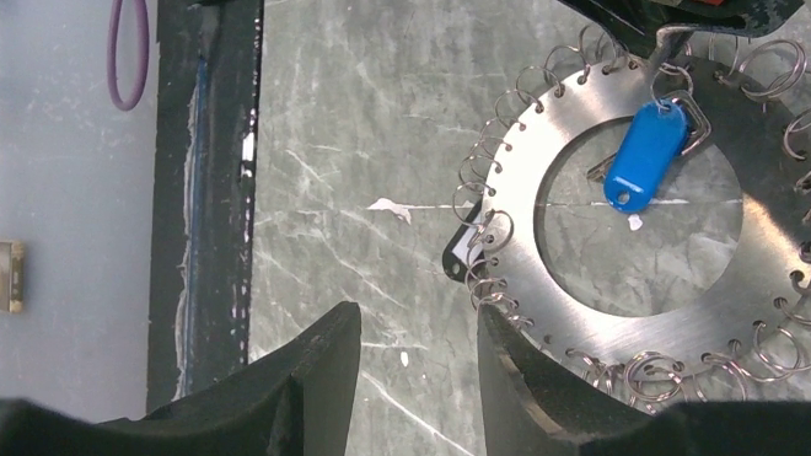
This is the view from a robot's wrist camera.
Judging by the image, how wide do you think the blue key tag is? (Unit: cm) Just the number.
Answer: 2.1
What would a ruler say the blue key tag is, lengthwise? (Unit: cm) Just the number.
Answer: 4.9
